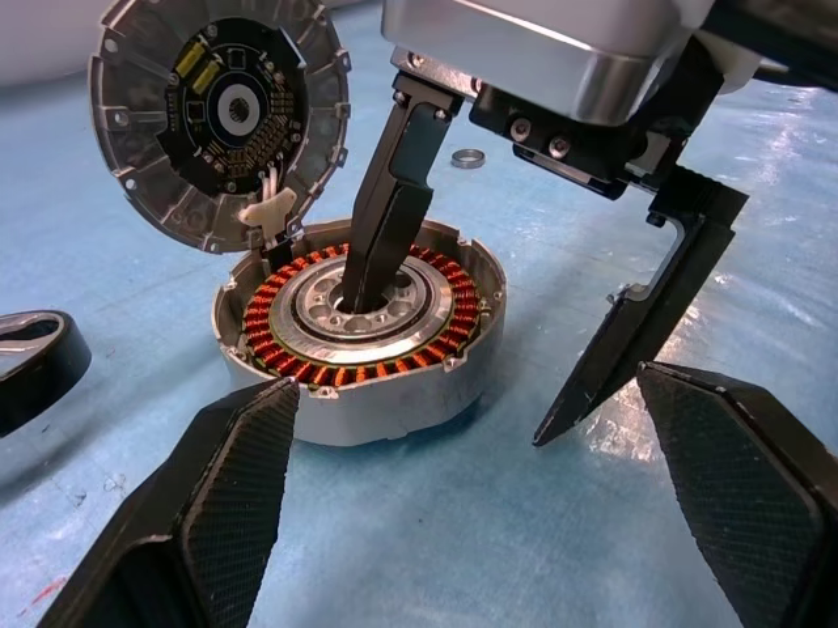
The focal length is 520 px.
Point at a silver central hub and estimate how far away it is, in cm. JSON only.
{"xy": [309, 321], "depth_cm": 15.4}
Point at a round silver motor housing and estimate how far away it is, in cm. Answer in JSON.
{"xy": [390, 406], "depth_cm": 13.8}
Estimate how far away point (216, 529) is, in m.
0.07
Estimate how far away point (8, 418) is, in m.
0.15
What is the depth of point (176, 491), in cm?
6.4
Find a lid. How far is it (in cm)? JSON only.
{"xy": [214, 92], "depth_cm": 14.1}
